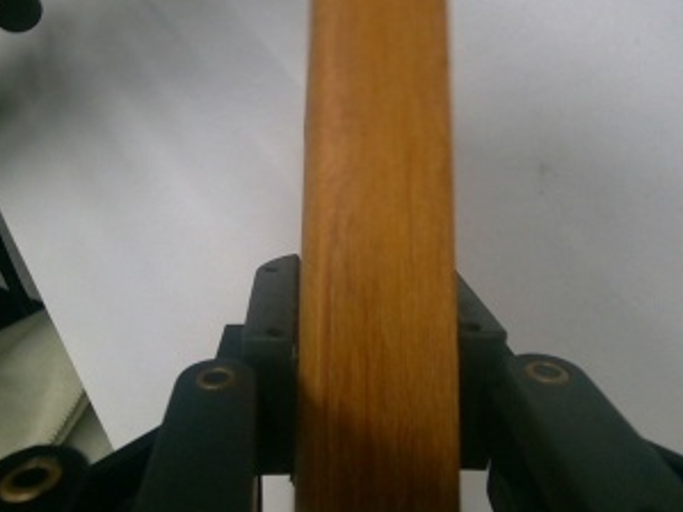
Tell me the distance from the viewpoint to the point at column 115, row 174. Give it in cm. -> 23.8 cm
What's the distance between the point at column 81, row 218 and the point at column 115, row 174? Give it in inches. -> 1.1 in
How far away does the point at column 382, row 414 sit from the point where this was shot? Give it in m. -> 0.068 m
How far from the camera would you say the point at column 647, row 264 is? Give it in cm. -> 16.4 cm
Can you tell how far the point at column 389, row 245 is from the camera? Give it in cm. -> 7.3 cm
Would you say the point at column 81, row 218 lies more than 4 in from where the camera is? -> Yes
